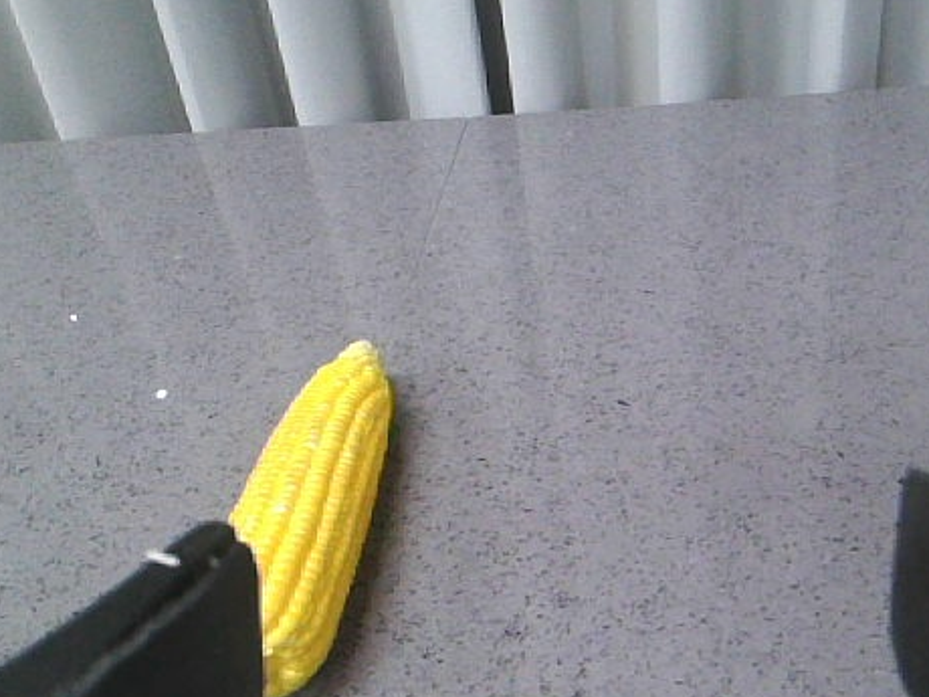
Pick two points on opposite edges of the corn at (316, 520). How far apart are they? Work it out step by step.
Actual size ≈ 4.7 cm
Edge pixels: (241, 498), (365, 535)
Apparent size = sqrt((365 - 241)^2 + (535 - 498)^2) = 129 px
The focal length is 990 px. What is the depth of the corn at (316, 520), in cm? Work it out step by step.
Depth = focal length * actual size / apparent size = 990 * 4.7 / 129 = 36.1 cm
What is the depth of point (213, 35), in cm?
76.5
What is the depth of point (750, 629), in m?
0.353
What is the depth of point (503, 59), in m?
0.767
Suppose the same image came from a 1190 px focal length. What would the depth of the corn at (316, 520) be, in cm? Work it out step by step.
Depth = focal length * actual size / apparent size = 1190 * 4.7 / 129 = 43.4 cm
